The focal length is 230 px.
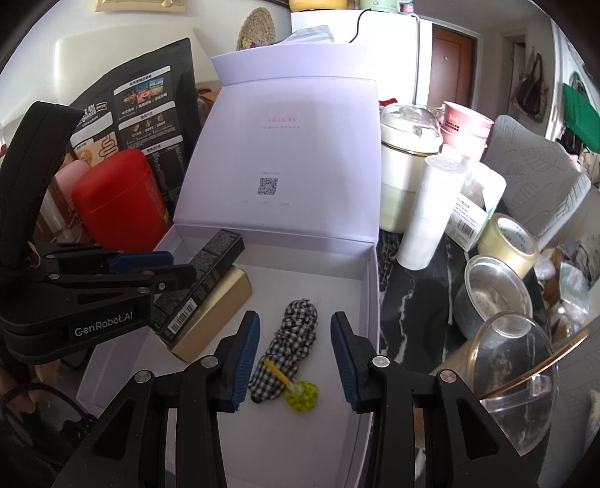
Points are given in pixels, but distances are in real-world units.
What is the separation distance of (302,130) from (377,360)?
234 mm

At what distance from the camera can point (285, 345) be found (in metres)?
0.172

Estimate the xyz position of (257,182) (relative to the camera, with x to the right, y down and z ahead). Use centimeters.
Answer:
(-3.9, -7.6, 22.7)

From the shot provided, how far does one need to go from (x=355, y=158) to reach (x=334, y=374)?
204 mm

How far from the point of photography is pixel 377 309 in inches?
6.27

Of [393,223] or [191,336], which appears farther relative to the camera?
[393,223]

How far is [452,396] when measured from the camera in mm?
53

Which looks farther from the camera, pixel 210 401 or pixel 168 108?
pixel 168 108

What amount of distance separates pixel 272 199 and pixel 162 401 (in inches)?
7.67

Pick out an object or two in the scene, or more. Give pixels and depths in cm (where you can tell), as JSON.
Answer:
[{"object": "black carton", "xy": [203, 282], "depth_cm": 18.1}, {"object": "checked scrunchie", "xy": [293, 338], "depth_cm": 17.3}, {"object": "yellow-green pompom", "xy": [302, 392], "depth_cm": 14.8}, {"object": "gold box", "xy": [221, 308], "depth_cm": 19.8}, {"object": "white pot", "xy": [409, 165], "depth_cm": 21.4}, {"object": "white box", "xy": [369, 300]}]

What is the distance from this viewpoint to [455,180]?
165 millimetres

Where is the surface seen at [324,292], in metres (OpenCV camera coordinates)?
(0.030, 0.037, 0.234)

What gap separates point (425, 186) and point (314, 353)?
7.26 inches

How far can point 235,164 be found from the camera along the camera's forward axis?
23.5 cm

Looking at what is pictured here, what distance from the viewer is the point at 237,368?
0.255 feet

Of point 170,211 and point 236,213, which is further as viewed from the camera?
point 170,211

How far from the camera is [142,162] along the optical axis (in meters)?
0.187

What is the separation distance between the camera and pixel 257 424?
149mm
